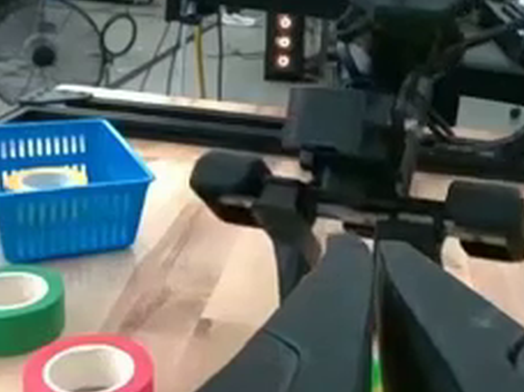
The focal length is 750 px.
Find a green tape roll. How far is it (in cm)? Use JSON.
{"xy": [10, 296], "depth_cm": 43.4}
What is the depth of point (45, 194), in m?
0.481
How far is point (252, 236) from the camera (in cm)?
54.5
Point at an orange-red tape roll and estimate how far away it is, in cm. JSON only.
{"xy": [93, 374], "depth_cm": 37.5}
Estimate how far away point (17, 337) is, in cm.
40.1
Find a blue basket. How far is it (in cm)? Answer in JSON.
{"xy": [65, 222], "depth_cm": 49.5}
